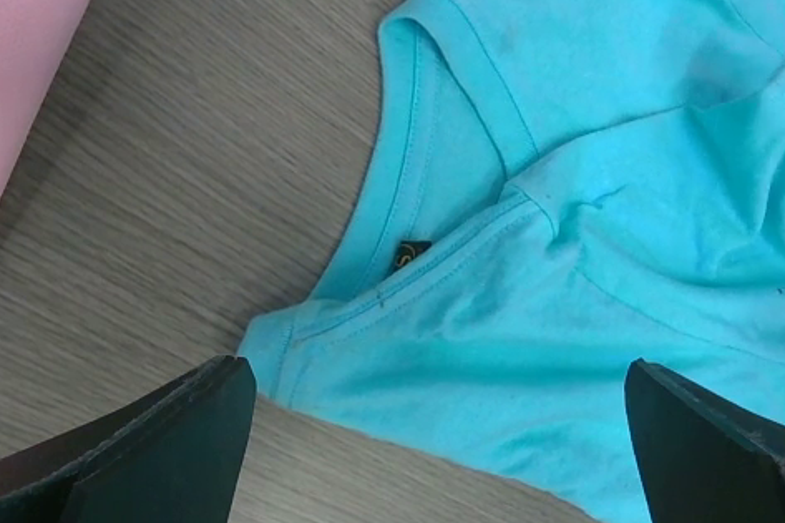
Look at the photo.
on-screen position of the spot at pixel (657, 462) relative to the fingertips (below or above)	Below
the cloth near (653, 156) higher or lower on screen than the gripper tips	Higher
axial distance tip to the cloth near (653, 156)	15 centimetres
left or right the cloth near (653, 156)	Right
